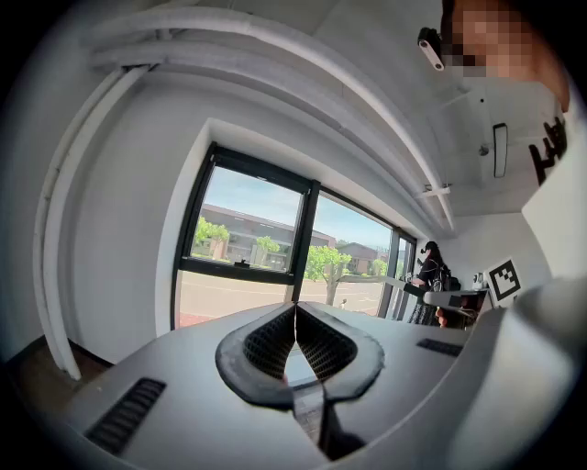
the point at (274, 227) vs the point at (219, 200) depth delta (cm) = 18.8
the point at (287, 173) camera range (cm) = 115.5
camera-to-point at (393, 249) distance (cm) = 199.2
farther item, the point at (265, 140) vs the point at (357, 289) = point at (357, 289)
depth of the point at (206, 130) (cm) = 68.1
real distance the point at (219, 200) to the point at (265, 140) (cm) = 56.6
